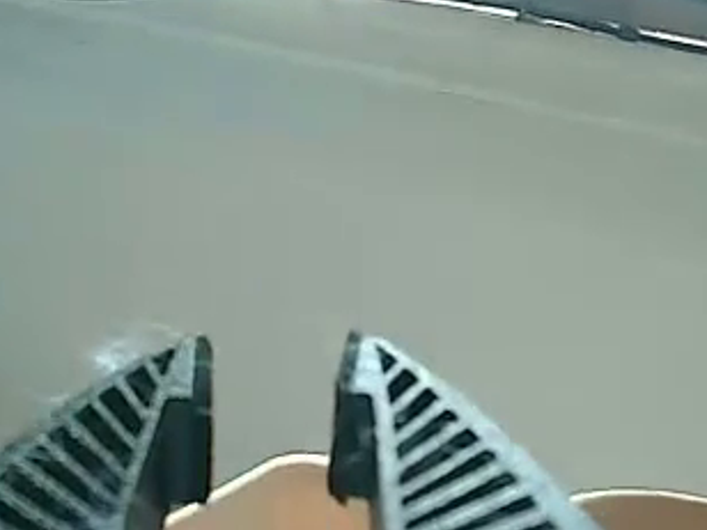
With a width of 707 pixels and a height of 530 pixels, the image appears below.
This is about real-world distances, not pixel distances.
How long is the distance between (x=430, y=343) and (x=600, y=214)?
0.278 feet

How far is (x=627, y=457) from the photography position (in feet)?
1.344

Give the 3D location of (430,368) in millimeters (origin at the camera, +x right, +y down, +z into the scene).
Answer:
(31, 41, 424)

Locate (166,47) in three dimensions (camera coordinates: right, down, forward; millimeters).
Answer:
(-78, -91, 422)

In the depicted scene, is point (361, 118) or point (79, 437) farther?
point (361, 118)

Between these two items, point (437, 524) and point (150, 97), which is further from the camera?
point (150, 97)

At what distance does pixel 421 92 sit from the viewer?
393mm

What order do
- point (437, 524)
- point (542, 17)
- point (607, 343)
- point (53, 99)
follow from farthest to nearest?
point (53, 99), point (607, 343), point (542, 17), point (437, 524)

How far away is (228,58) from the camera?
414 mm

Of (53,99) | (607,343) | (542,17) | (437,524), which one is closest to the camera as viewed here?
(437,524)

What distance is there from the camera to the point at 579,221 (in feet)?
1.285

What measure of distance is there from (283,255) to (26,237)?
12.6 centimetres

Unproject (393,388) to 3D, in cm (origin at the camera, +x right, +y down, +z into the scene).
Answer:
(0.4, 1.4, 11.9)

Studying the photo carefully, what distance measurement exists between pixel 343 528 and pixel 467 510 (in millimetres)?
172

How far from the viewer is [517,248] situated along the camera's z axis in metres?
0.402

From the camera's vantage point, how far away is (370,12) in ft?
1.216

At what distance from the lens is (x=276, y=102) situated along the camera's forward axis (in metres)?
0.414

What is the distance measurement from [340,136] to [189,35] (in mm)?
72

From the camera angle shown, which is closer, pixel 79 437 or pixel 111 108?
pixel 79 437

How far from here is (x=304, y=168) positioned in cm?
41.9

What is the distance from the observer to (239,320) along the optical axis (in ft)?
1.457

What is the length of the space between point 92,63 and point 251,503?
250mm

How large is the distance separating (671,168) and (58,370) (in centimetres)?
28.1
